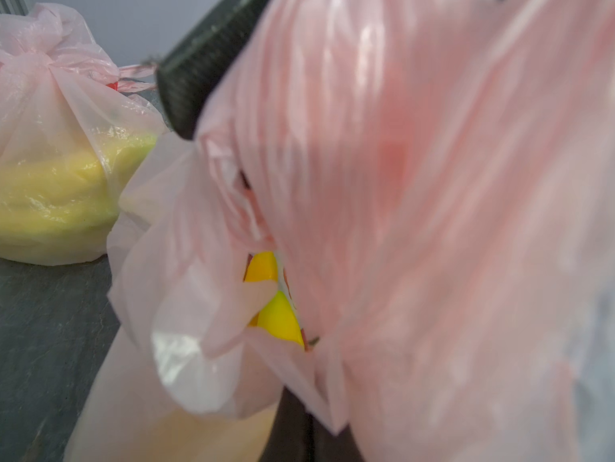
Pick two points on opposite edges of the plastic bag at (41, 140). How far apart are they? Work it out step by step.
True size ≈ 23.8 cm
Opposite edges: (41, 4), (41, 263)
Size in pixels = 263 - 4 = 259 px
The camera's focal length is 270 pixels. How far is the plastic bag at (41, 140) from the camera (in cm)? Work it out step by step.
Distance from the camera = focal length · true size / size in pixels = 270 · 23.8 / 259 = 24.8 cm
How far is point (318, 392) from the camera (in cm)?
7.2
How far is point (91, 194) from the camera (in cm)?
25.2
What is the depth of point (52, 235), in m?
0.235
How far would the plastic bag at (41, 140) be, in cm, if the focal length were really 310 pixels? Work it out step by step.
Distance from the camera = focal length · true size / size in pixels = 310 · 23.8 / 259 = 28.5 cm
